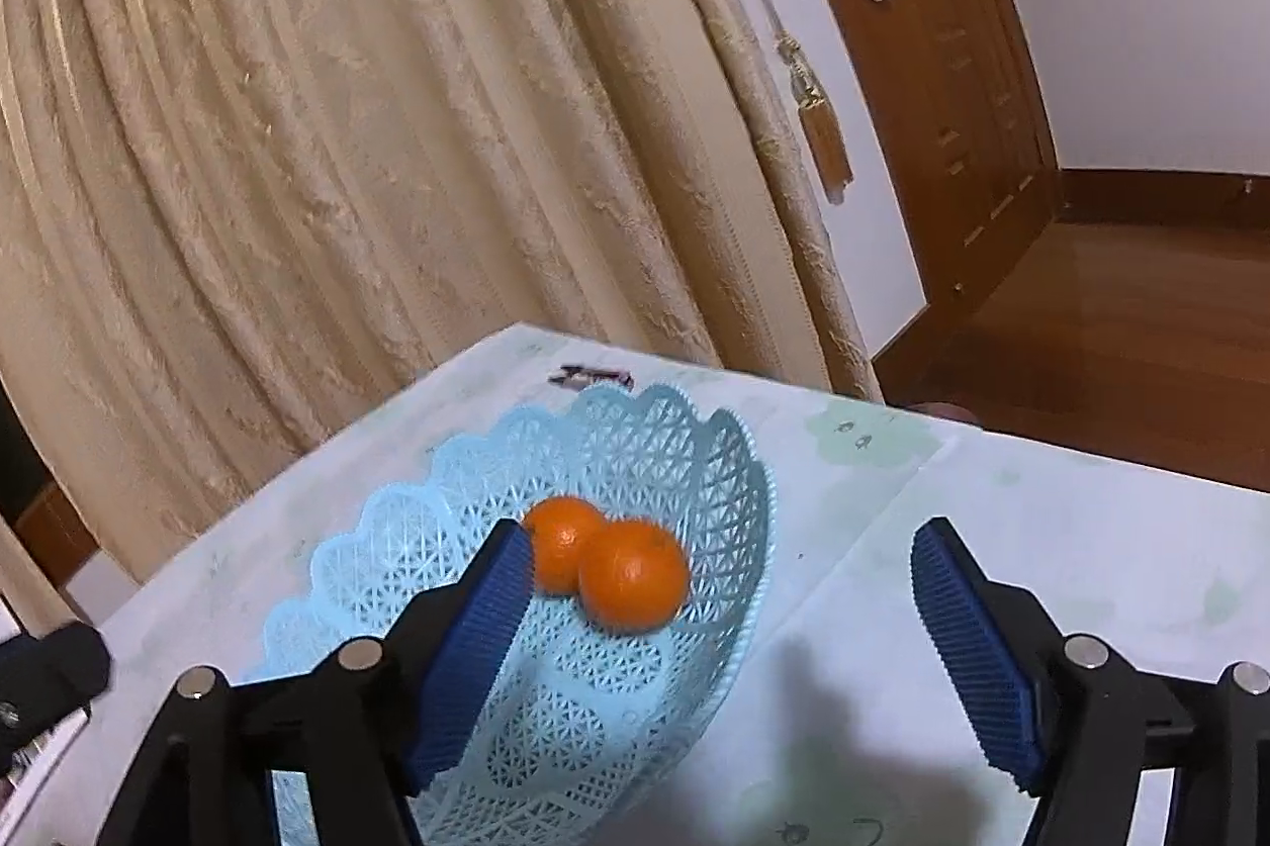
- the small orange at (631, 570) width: 4 cm
